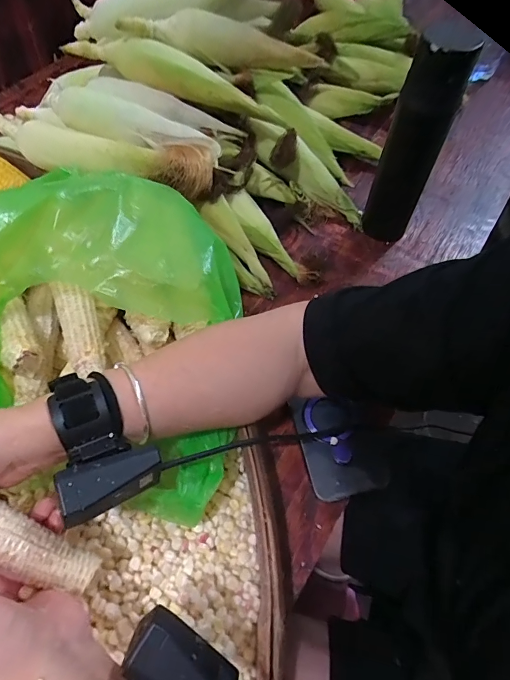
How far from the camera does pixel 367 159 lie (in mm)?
668

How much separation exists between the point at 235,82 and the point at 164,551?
0.599 m

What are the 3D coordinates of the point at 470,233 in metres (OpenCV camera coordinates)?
(0.324, -0.159, 0.585)

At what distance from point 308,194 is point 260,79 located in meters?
0.175

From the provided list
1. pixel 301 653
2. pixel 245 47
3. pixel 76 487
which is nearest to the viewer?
pixel 76 487

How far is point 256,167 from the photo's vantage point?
57.3cm

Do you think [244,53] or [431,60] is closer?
[431,60]

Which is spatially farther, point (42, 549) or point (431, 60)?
point (431, 60)

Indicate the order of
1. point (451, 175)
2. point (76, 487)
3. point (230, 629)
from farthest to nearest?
point (451, 175) > point (230, 629) > point (76, 487)

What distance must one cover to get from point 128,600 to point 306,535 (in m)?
0.164

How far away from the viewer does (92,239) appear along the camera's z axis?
0.325 m

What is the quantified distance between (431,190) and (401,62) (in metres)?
0.332

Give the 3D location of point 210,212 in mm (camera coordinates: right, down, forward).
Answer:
(-56, -159, 484)

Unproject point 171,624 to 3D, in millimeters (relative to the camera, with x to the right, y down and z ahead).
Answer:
(-49, 168, 231)

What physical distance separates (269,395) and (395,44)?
86.6 centimetres

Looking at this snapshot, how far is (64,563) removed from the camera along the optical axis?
26.6 cm

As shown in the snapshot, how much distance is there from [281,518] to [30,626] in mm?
218

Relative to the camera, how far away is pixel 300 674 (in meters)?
0.346

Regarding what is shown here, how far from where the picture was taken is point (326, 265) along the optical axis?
54.0 centimetres

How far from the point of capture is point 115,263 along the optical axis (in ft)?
1.055

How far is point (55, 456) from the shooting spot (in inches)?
10.77

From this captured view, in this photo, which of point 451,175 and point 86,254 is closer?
point 86,254

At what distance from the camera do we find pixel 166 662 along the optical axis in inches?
8.57
